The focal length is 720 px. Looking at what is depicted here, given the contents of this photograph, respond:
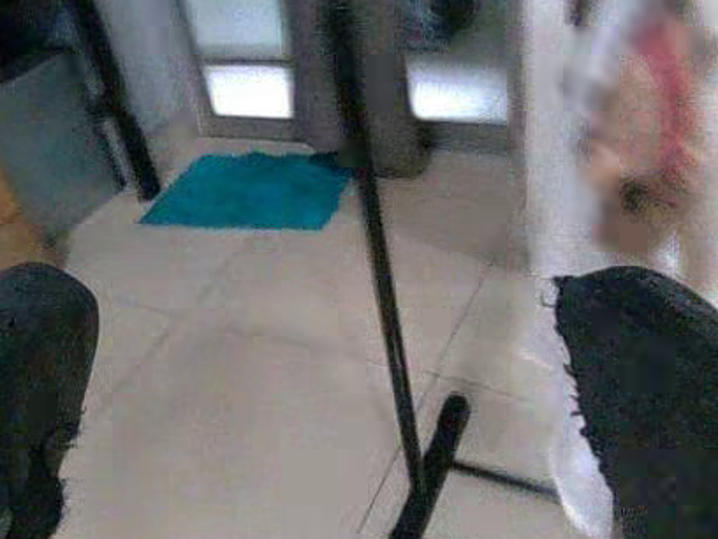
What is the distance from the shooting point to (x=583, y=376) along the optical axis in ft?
0.32

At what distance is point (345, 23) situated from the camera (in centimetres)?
60.6

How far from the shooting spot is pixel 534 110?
3.743 feet

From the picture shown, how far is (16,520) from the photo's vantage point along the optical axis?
67mm

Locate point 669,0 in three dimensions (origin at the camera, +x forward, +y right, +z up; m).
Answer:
(0.364, 0.153, 0.133)

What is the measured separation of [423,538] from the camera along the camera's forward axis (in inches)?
38.02

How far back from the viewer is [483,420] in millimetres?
1101

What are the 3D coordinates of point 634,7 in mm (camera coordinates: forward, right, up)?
(380, 142, 136)

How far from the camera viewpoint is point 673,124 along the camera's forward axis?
1.208ft

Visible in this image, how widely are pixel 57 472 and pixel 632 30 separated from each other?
36.5cm

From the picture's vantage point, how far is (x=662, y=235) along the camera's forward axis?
1.362 ft

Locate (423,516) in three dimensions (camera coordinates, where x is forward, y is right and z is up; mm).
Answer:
(972, 83, -328)

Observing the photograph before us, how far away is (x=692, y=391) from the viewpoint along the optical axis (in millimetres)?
79
